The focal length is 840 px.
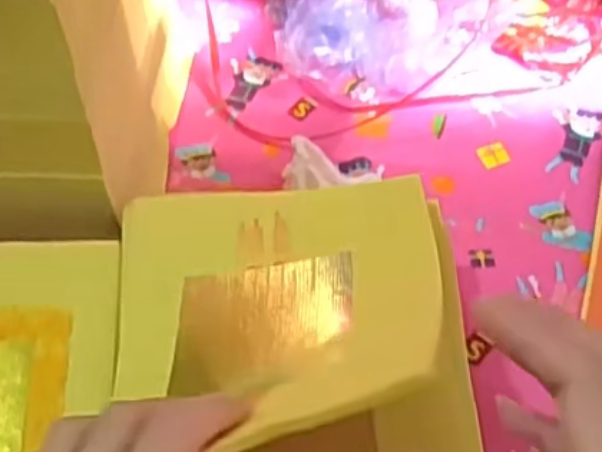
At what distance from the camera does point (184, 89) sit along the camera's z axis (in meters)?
0.630

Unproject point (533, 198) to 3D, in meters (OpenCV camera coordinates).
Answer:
(0.164, -0.019, 0.583)

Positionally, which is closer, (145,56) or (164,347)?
(164,347)

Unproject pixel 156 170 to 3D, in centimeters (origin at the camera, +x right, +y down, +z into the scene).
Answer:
(-9.6, -3.7, 56.3)

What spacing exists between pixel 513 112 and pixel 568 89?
0.057 m

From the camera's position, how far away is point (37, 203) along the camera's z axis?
18.67 inches

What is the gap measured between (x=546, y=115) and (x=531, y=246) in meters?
0.126

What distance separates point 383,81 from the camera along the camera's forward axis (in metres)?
0.627

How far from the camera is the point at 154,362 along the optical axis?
40.3cm

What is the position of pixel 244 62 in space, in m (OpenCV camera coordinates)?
(-0.044, -0.126, 0.651)

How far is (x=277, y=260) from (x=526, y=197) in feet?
0.748

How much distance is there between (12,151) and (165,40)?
0.190m

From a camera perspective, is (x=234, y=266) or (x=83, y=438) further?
(x=234, y=266)

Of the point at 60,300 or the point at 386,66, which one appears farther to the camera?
the point at 386,66

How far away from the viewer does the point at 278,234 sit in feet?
1.478

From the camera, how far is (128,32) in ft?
1.692

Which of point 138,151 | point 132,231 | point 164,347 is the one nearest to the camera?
point 164,347

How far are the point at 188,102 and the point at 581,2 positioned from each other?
0.347 m

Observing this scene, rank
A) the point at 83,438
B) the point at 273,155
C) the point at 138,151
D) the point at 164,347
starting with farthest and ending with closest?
the point at 273,155 → the point at 138,151 → the point at 164,347 → the point at 83,438

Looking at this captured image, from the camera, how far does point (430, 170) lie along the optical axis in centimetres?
59.6

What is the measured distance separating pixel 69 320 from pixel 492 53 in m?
0.405

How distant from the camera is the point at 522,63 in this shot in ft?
2.179

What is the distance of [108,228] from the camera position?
1.585 feet
